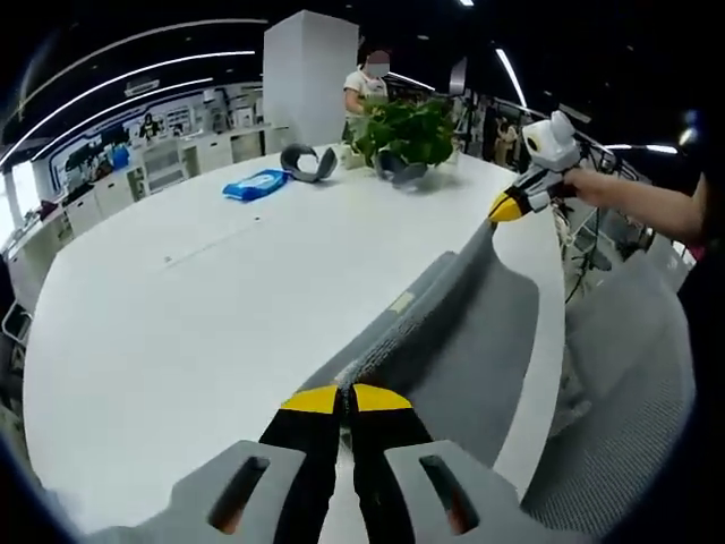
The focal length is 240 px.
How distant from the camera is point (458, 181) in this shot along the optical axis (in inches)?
31.32

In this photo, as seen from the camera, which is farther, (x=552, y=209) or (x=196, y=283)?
(x=552, y=209)

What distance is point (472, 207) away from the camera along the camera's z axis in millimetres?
595

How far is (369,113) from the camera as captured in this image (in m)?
0.705

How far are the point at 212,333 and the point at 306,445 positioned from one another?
233 mm

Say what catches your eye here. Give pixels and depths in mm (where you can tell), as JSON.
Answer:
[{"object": "blue packet", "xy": [258, 184], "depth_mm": 565}, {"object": "grey towel", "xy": [453, 329]}, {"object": "potted plant", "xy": [414, 130], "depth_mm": 607}, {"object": "white table", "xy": [204, 329], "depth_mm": 243}, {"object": "grey mesh chair", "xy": [634, 385]}]

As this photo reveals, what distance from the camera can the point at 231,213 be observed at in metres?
0.479

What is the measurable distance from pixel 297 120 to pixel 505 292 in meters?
3.320

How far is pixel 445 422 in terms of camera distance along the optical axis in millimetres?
172

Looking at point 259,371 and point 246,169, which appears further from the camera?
point 246,169

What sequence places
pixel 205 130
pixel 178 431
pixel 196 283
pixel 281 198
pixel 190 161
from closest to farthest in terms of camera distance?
pixel 178 431 < pixel 196 283 < pixel 281 198 < pixel 190 161 < pixel 205 130

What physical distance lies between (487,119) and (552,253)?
4.996m

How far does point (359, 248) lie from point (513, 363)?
286mm

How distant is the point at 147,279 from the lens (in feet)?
0.972

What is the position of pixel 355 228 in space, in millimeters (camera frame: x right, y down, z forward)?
(1, -89, 443)

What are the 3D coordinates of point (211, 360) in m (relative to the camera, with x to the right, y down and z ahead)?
(-0.153, 0.091, 0.212)

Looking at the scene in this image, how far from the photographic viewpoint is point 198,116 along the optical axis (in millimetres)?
3967

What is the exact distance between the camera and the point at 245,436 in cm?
15.8
